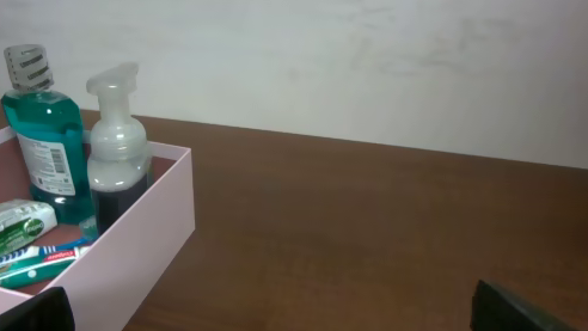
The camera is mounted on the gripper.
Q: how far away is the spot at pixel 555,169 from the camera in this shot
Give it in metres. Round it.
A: In this image, the depth of the spot at pixel 555,169 is roughly 0.59 metres.
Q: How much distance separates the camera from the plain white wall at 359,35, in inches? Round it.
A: From the lens, the plain white wall at 359,35 is about 22 inches away.
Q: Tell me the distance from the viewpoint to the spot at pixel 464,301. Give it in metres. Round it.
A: The camera is separated from the spot at pixel 464,301 by 0.34 metres.
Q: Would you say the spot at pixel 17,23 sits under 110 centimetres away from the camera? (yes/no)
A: yes
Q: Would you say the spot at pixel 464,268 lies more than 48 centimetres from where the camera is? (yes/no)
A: no
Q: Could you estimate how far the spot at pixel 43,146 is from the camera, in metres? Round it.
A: In camera coordinates, the spot at pixel 43,146 has a depth of 0.33 metres.
